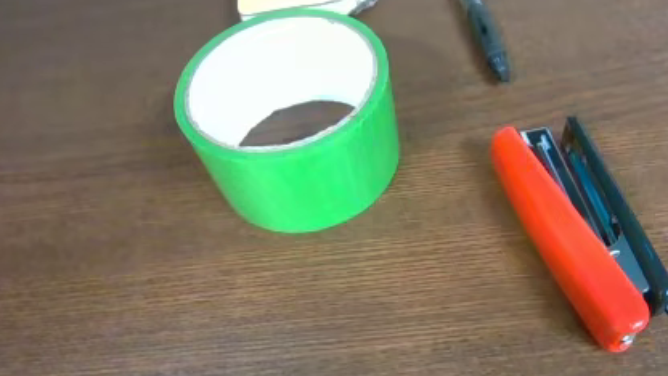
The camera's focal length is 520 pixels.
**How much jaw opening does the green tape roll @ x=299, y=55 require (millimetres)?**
80mm

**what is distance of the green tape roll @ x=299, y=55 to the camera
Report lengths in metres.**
0.247m

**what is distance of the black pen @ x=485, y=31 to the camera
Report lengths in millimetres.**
280mm

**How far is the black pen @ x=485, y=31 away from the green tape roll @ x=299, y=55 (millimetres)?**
103mm

